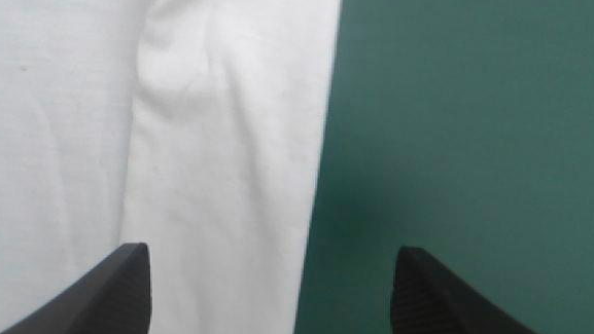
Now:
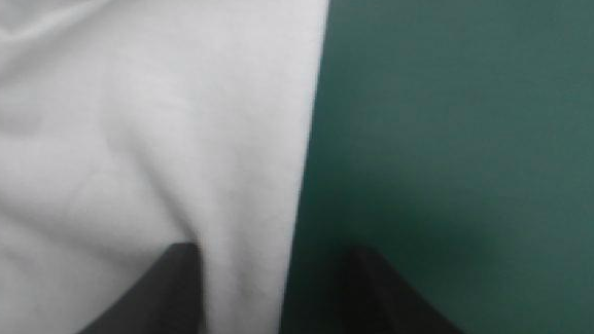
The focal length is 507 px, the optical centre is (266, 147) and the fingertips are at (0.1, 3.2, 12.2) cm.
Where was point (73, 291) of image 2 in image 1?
[177, 156]
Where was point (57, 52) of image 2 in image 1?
[186, 3]
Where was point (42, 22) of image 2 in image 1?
out of view
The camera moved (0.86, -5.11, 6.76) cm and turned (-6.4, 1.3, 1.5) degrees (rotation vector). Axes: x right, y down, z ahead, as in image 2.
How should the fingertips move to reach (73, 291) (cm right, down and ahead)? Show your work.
Match in image 1: (177, 156)
Lens distortion: small
With the camera's turn undone = (177, 156) rotated by (6.4, -1.3, -1.5) degrees = (164, 102)
Shift in y = 102 - 291 = -189 px
Pixels from centre = 102 - 147 = -45 px
Depth = (focal length · move down - pixels from centre · move ahead) / shift = (507 · (-5.11) - (-45) · 6.76) / (-189) = (-2590.77 - (-304.2)) / (-189) = -2286.57 / (-189) = 12.1 cm
Right of the camera = (x - centre x) · depth / focal length = (73 - 266) · 12.1 / 507 = -4.6 cm
Down from the camera = (y - centre y) · depth / focal length = (291 - 147) · 12.1 / 507 = 3.4 cm
From the fingertips = (right, down, depth) - fingertips = (-4.6, 3.4, 12.1) - (0.1, 3.2, 12.2) = (-4.7, 0.2, -0.1) cm
Would the fingertips close on that exact spot? maybe
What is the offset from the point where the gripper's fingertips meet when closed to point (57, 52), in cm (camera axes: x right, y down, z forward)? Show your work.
Match in image 1: (186, 3)
Lens distortion: small
With the camera's turn undone = (186, 3) rotated by (6.4, -1.3, -1.5) degrees = (166, -59)
Shift in y = -59 - 52 = -111 px
Pixels from centre = -59 - 147 = -206 px
Depth = (focal length · move down - pixels from centre · move ahead) / shift = (507 · (-5.11) - (-206) · 6.76) / (-111) = (-2590.77 - (-1392.56)) / (-111) = -1198.21 / (-111) = 10.8 cm
Right of the camera = (x - centre x) · depth / focal length = (57 - 266) · 10.8 / 507 = -4.5 cm
Down from the camera = (y - centre y) · depth / focal length = (52 - 147) · 10.8 / 507 = -2.0 cm
From the fingertips = (right, down, depth) - fingertips = (-4.5, -2.0, 10.8) - (0.1, 3.2, 12.2) = (-4.6, -5.2, -1.4) cm
Would the fingertips close on that exact spot? no
